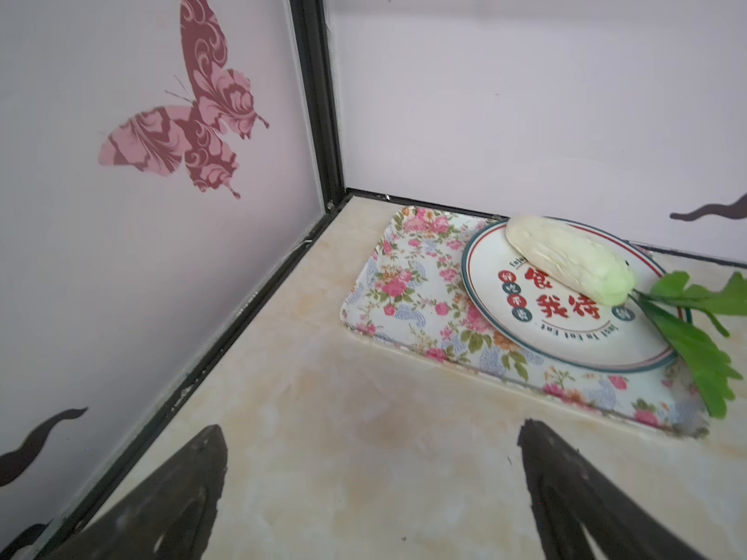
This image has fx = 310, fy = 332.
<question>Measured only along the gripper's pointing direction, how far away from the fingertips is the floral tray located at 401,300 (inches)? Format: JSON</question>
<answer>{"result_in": 8.4}</answer>
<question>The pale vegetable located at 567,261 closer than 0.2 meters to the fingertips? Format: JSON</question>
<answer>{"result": false}</answer>
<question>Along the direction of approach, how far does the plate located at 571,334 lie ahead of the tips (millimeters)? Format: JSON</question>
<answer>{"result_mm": 162}</answer>
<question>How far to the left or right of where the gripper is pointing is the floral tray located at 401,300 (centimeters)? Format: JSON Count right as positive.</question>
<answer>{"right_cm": 3.4}</answer>
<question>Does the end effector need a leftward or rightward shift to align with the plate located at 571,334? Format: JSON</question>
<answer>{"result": "right"}</answer>
